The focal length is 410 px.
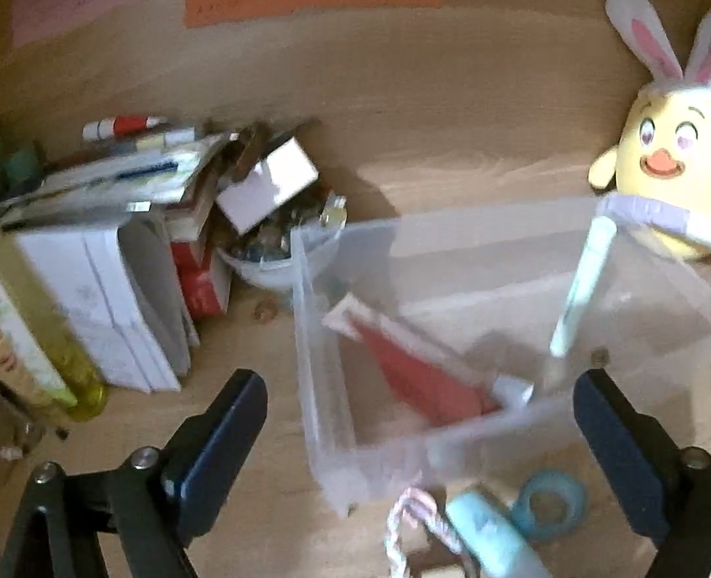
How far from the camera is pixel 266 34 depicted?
0.883 ft

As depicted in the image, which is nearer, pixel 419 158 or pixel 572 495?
pixel 572 495

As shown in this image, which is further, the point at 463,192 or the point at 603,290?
the point at 463,192

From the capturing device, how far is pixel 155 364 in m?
0.246

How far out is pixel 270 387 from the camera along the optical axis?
0.268 metres

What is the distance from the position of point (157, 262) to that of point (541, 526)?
26.9 cm

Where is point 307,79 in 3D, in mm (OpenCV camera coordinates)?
(-45, -169, 299)

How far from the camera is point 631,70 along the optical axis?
30.8 centimetres

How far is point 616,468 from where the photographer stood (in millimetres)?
71

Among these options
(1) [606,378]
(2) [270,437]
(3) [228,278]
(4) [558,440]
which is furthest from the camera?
(3) [228,278]

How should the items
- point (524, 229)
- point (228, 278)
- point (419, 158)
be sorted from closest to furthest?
point (524, 229) → point (228, 278) → point (419, 158)

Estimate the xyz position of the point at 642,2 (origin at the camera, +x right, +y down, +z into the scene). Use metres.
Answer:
(0.257, -0.269, 0.235)

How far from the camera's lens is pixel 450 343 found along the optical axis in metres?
0.277

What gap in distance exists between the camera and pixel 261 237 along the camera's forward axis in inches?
11.21

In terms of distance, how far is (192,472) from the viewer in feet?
0.239

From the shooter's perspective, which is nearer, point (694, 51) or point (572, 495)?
point (572, 495)

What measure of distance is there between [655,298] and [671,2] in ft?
1.092

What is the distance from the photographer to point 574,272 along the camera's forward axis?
1.057 feet

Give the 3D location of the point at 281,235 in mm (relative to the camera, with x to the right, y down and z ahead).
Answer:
(-54, -38, 289)

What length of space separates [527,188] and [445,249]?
174 millimetres

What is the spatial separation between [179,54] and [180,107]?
0.046 m

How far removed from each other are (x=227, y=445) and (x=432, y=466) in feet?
0.380

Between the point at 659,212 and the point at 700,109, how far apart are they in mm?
109
